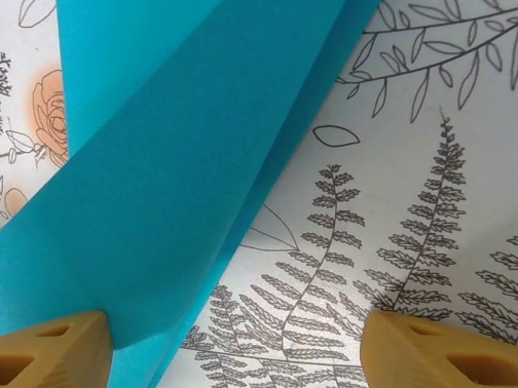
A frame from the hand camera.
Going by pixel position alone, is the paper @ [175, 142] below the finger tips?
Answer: no
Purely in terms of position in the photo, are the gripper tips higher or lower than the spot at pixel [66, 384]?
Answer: higher
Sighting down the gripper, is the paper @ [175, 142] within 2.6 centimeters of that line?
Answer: no
